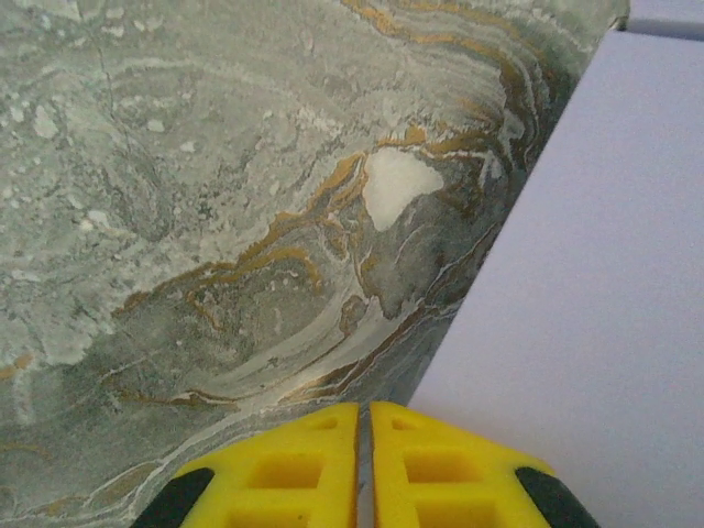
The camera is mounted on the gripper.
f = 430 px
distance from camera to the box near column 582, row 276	93mm.
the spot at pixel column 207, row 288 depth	94mm.
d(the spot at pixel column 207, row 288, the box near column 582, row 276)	81mm.
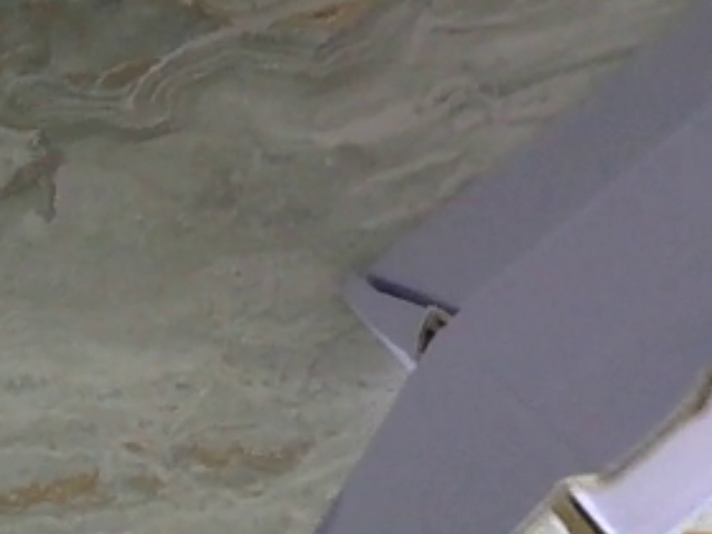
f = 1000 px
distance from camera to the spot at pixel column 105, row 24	263mm.
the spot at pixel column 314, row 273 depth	263mm.
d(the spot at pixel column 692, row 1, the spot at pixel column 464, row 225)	94mm.
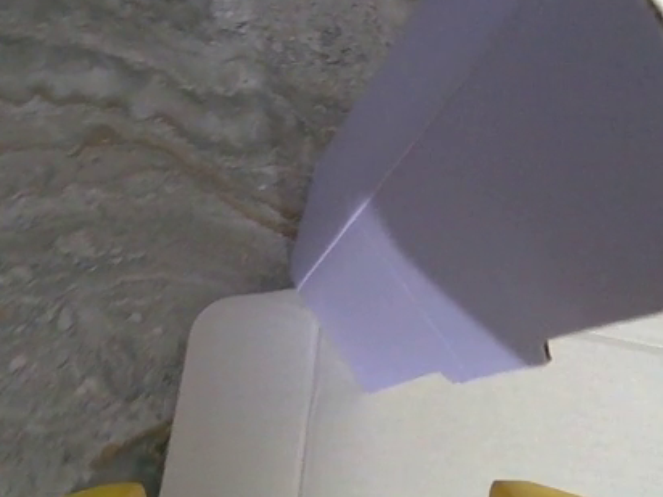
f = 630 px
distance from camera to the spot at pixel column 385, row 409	181mm.
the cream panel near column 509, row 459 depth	186mm.
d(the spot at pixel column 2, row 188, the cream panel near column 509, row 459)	164mm.
